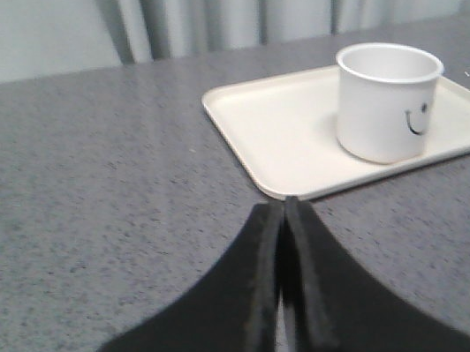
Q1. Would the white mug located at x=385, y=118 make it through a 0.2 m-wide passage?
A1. Yes

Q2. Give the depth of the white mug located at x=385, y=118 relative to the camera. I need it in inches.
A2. Maybe 14.9 in.

